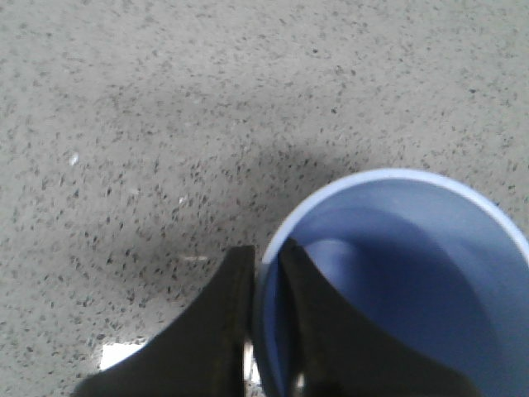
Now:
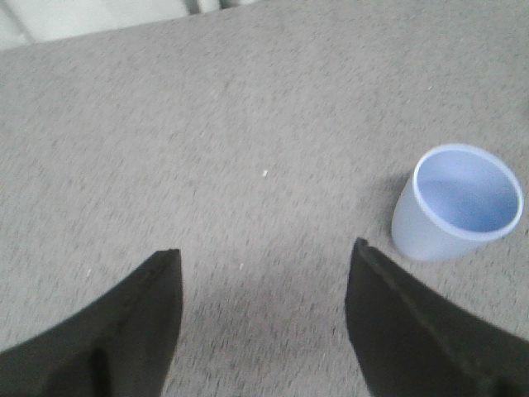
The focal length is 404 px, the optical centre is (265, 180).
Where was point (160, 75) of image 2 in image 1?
out of view
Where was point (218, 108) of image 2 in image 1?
out of view
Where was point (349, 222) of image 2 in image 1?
out of view
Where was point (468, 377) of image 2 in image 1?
on the gripper
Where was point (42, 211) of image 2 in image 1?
[69, 48]
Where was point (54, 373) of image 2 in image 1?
on the gripper
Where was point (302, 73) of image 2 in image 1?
out of view
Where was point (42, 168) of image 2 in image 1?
out of view
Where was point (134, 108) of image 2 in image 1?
out of view
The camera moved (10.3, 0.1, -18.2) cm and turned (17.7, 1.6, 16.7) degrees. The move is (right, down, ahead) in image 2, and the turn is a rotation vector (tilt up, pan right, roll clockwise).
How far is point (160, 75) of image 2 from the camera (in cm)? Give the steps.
Match in image 1: out of view, so can't triangulate
Depth by eye ≈ 48.5 cm
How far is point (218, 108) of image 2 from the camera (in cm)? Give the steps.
Match in image 1: out of view, so can't triangulate
Depth by eye ≈ 46.3 cm
